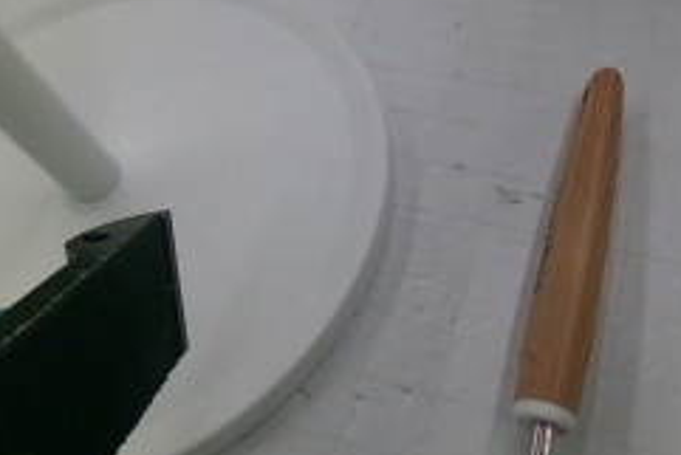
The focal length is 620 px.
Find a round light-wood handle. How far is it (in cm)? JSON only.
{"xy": [572, 255], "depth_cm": 17.3}
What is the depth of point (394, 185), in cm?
21.4
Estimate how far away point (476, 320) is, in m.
0.189
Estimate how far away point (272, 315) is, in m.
0.185
